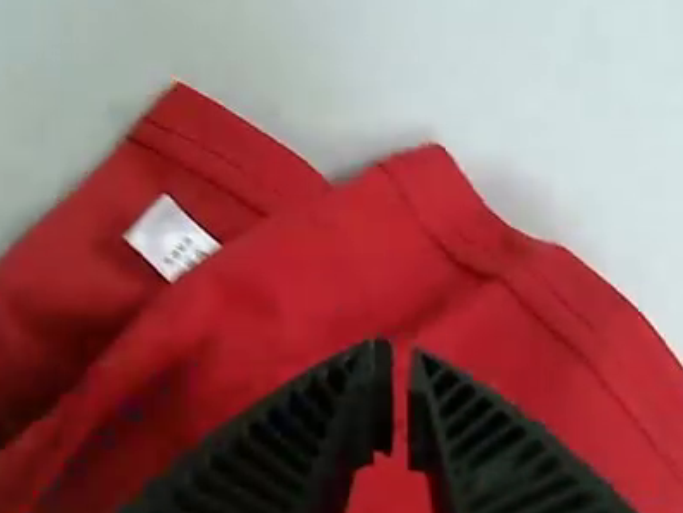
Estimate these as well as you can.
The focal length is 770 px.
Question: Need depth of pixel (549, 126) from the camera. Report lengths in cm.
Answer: 20.9 cm

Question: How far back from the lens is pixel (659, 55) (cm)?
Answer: 20.8 cm

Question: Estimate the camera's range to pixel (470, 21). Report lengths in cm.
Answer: 21.1 cm

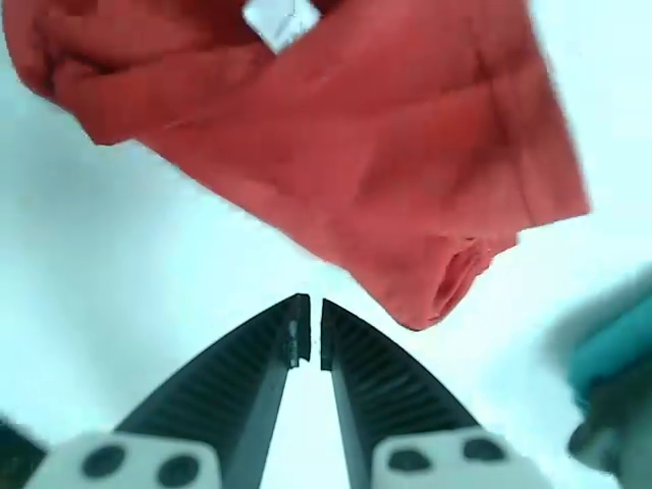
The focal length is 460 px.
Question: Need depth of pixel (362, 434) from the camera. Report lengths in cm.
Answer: 8.2 cm

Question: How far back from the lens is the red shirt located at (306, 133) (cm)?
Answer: 18.5 cm

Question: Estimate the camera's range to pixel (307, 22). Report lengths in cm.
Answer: 16.6 cm

